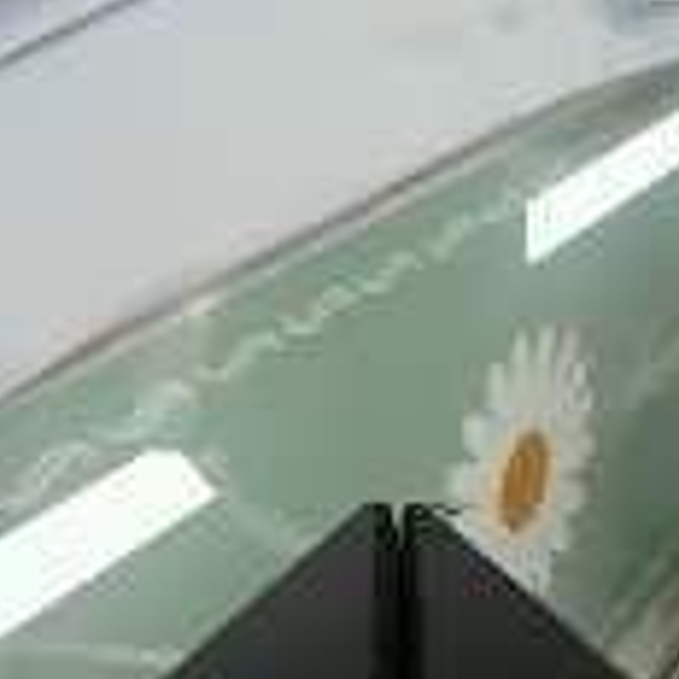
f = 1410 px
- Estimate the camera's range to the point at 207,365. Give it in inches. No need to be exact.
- 14 inches
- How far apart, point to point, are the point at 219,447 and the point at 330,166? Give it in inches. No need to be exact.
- 3 inches
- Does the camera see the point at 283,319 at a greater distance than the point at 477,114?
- No
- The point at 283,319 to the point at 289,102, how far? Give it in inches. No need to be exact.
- 2 inches
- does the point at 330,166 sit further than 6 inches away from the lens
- Yes
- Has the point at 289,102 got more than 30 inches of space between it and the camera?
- No
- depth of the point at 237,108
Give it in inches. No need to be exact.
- 14 inches
